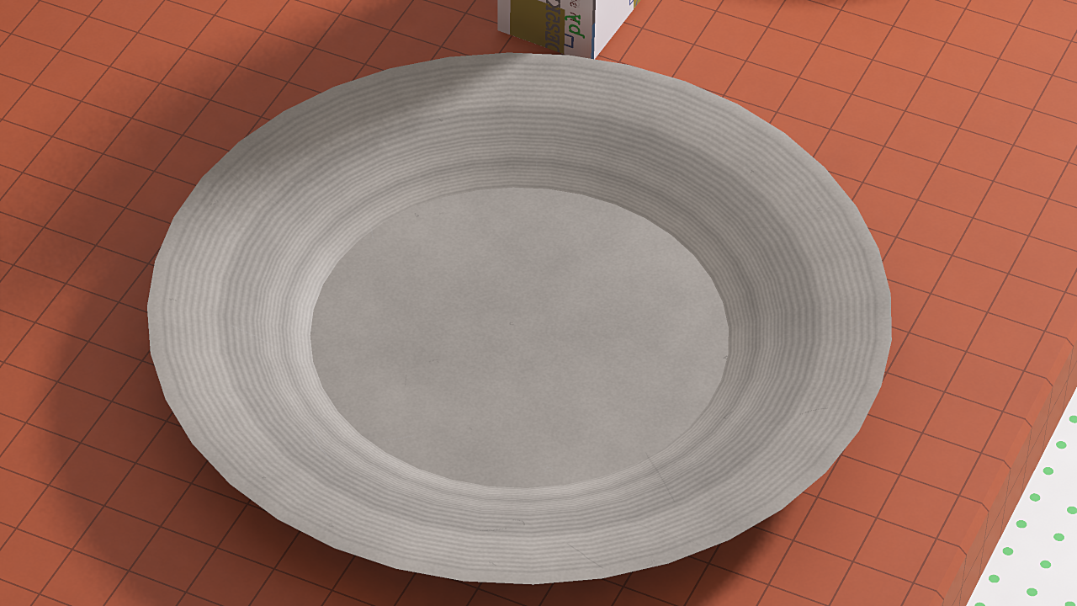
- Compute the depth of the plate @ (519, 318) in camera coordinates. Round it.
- ~37 inches.
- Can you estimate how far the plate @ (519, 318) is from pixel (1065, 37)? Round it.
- ~7 inches.
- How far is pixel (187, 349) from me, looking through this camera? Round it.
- ~37 inches.
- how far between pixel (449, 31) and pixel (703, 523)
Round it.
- ~8 inches.
